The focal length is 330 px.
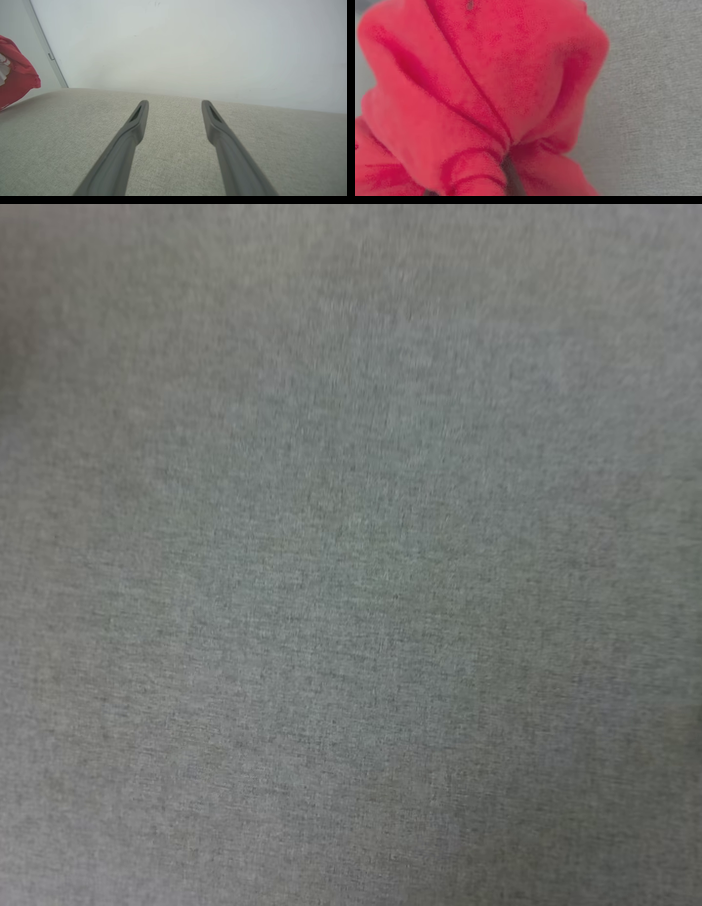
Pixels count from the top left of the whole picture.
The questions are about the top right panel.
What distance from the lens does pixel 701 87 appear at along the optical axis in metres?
0.248

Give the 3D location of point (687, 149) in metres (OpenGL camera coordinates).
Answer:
(0.112, -0.037, -0.241)

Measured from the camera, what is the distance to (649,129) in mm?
250

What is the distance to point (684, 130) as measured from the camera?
9.61 inches

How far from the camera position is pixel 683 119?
0.808 ft

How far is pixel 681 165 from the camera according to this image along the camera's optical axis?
9.41 inches

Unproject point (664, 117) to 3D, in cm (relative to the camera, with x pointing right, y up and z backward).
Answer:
(9.9, -1.5, -24.9)

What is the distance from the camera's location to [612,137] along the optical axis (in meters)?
0.255

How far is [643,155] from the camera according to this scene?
0.247 m

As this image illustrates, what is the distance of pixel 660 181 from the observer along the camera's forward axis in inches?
9.43
